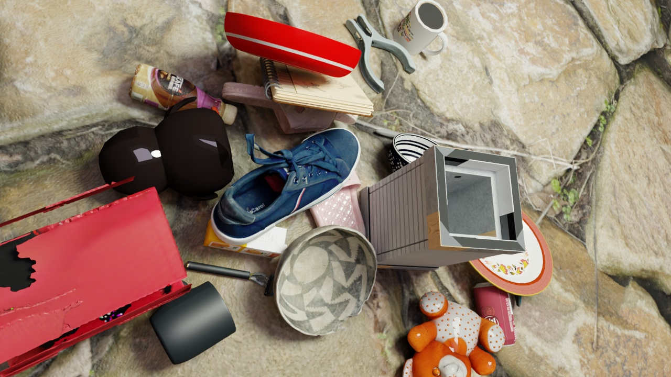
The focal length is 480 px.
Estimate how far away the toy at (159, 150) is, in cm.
70.4
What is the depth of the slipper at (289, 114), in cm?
82.2
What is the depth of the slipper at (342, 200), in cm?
83.9
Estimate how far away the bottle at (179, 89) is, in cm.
78.2
